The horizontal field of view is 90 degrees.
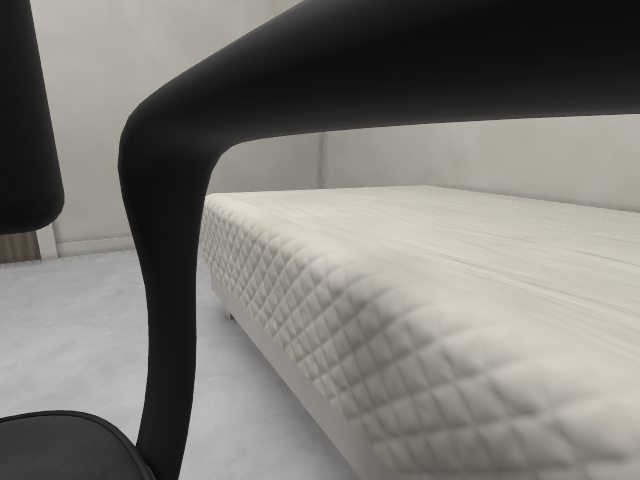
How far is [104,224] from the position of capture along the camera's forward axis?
188.1 cm

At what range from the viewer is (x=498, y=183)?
146.7cm

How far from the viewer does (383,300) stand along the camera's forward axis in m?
0.404

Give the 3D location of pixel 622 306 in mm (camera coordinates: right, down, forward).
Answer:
(340, 75, 362)

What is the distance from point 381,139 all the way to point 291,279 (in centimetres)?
166.9

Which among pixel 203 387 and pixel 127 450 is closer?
pixel 127 450

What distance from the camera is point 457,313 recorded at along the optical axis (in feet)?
1.112

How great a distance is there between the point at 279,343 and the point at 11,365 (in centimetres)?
85.3

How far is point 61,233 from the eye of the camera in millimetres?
1779

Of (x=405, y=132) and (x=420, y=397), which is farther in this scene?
(x=405, y=132)

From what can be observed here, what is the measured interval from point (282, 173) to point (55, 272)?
148.2cm

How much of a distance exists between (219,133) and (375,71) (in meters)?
0.081

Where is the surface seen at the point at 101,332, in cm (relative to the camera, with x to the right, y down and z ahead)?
(-74.7, 31.6, 110.2)

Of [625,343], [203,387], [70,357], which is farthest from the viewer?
[70,357]

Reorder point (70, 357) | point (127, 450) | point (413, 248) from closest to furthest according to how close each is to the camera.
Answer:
point (127, 450), point (413, 248), point (70, 357)

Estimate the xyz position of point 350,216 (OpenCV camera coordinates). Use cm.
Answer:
(7.7, -5.9, 80.8)

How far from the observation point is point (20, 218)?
0.219 meters

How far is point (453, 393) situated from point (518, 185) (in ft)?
4.448

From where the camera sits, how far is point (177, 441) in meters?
0.205

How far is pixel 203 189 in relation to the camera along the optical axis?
0.199m

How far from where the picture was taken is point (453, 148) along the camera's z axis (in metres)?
1.632

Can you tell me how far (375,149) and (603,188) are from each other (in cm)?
120.8

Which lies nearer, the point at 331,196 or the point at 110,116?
the point at 331,196
